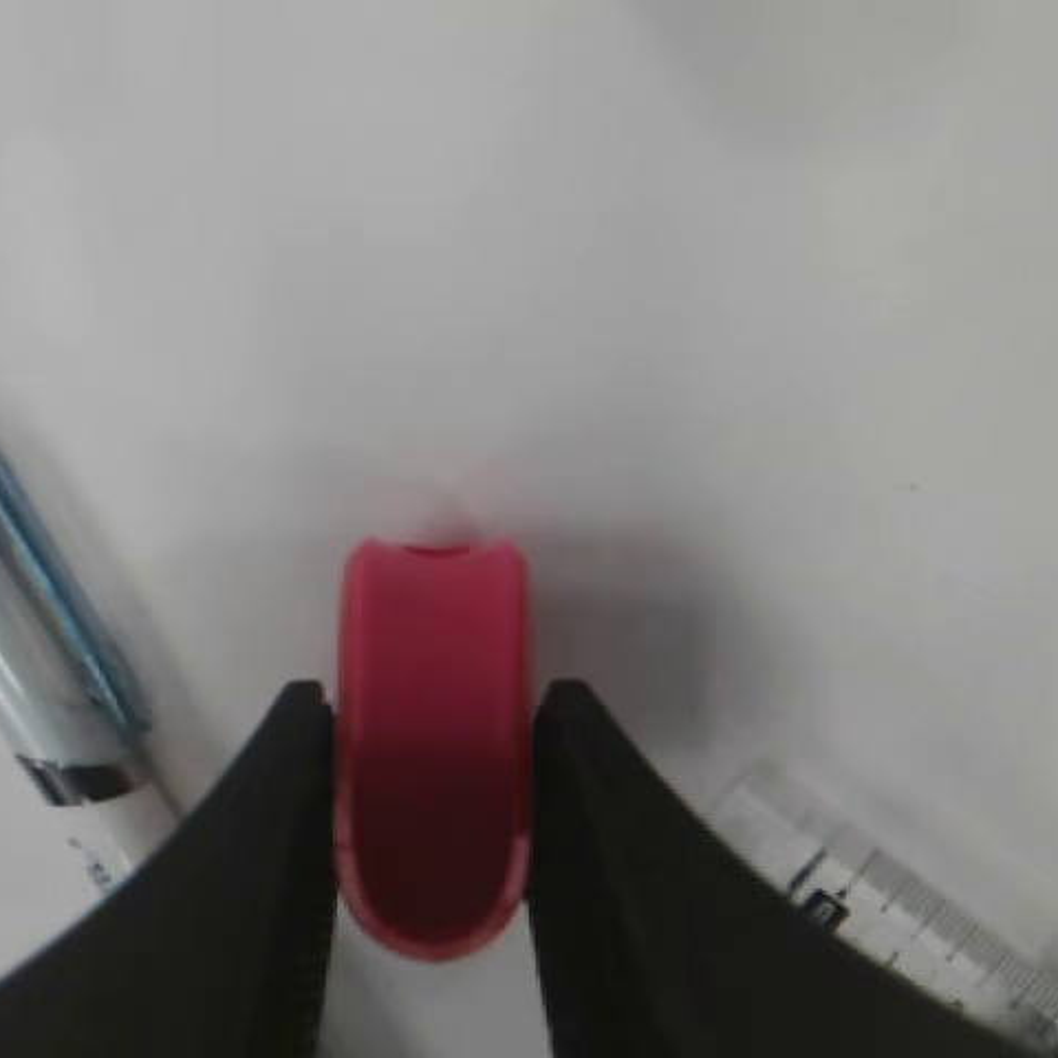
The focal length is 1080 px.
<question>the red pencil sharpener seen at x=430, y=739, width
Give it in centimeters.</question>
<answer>1.9 centimeters.</answer>
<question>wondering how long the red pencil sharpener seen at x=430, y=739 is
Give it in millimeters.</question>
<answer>40 millimeters.</answer>
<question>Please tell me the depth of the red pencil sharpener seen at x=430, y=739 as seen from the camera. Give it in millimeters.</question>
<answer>104 millimeters.</answer>
